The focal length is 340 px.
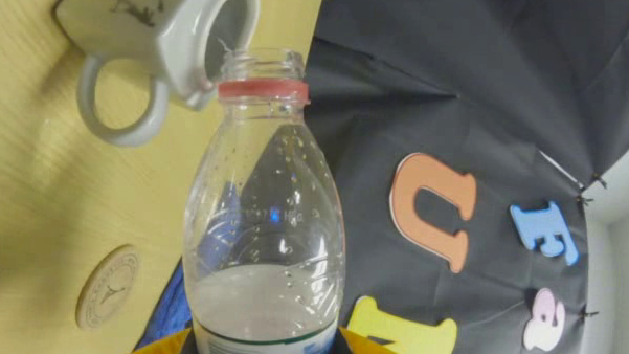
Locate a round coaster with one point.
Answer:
(107, 287)

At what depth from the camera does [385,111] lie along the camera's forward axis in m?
0.969

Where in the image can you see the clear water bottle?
(266, 221)

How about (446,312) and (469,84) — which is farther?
(469,84)

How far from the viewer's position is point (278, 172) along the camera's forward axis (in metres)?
0.096

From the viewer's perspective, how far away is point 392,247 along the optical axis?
0.765m

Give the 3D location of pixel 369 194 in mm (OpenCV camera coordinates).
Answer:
(135, 47, 808)

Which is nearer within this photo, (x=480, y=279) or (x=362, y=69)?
(x=480, y=279)

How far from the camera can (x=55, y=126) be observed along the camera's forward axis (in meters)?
0.116

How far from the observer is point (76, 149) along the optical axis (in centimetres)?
14.2

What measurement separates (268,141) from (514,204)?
45.31 inches

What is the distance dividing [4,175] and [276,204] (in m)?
0.114

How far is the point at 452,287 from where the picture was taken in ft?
2.534

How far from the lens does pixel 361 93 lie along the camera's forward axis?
1.008m

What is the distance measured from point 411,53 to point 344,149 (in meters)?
0.485

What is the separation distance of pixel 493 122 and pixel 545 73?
306 mm

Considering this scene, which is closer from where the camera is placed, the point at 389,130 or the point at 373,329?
the point at 373,329

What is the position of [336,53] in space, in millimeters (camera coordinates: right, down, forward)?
(82, -462, 1049)

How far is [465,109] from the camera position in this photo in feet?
3.610
